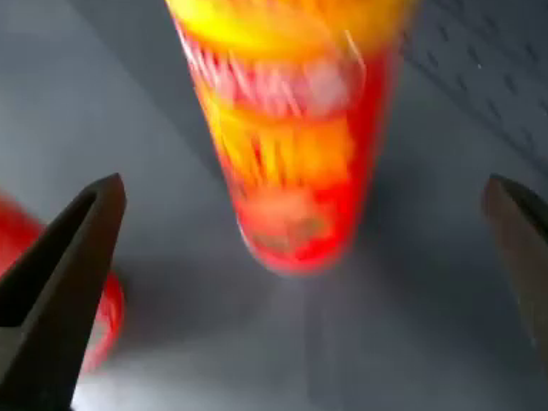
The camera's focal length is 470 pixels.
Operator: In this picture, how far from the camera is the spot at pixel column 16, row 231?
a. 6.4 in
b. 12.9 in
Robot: a. 6.4 in
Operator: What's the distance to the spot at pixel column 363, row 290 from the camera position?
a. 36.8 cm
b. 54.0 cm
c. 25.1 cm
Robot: c. 25.1 cm
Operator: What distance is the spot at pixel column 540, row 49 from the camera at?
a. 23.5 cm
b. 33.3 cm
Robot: a. 23.5 cm
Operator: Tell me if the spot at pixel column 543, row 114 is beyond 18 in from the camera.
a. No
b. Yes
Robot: a. No
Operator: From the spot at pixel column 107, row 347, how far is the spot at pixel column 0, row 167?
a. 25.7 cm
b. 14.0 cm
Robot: b. 14.0 cm
